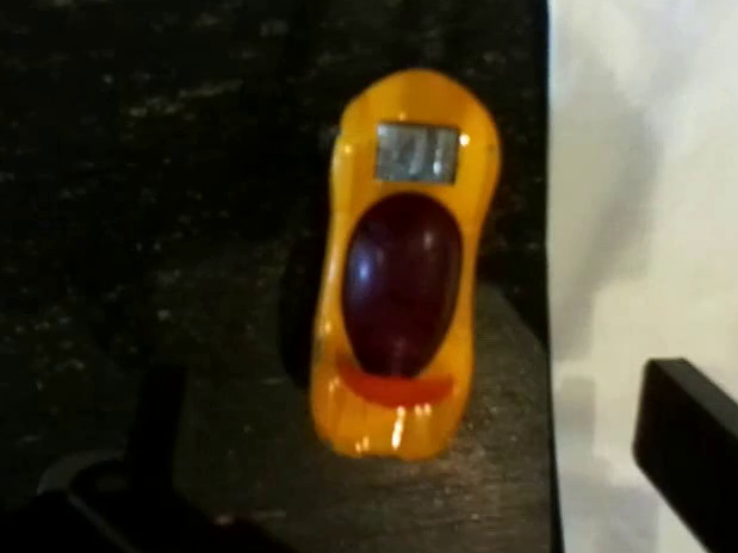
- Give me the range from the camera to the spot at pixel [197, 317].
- 175 millimeters
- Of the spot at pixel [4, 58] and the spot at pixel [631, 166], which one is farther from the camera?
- the spot at pixel [631, 166]
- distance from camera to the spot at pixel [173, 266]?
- 171 millimeters
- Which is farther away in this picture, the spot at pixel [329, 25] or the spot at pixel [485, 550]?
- the spot at pixel [485, 550]
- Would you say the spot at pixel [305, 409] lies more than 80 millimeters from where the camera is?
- yes
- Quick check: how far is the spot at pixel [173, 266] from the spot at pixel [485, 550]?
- 95 millimeters
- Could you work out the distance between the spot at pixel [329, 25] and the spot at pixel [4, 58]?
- 61 millimeters
